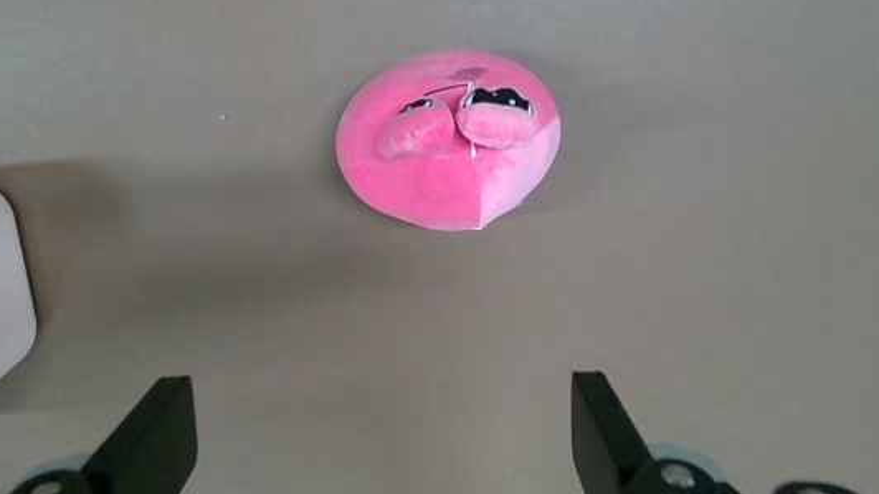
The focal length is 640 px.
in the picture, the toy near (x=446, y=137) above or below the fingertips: Above.
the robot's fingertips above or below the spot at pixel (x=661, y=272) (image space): Below.
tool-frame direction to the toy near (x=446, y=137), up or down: Up.
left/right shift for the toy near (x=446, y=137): Right 3 cm.
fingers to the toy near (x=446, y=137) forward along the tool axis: 28 cm.
